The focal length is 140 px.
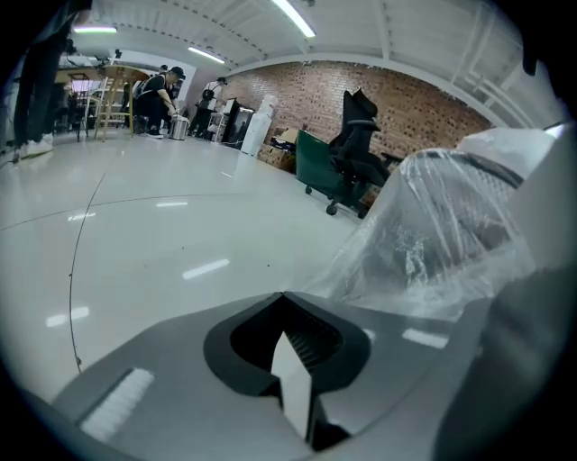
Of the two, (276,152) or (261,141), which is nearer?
(276,152)

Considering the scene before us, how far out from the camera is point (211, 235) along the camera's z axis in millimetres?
294

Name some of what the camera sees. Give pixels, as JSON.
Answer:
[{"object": "brick wall", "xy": [306, 91]}]

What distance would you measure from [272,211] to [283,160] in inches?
73.81

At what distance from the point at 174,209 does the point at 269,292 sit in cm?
32.7

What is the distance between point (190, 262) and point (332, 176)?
1640 millimetres

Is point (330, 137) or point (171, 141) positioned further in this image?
point (330, 137)

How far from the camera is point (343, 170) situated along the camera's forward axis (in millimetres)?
1013

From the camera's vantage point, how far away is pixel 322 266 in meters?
0.362

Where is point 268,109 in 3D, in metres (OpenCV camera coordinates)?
(-0.313, -2.309, 2.129)

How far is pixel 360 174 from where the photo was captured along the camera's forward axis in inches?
34.27

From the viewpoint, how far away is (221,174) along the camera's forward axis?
2.380 feet

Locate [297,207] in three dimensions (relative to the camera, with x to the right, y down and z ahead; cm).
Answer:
(6.8, -11.1, 72.1)

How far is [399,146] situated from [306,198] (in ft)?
5.761

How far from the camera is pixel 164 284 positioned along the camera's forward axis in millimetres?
159

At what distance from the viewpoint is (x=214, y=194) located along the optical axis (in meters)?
0.471

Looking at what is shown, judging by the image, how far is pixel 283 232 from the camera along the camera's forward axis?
0.433 meters
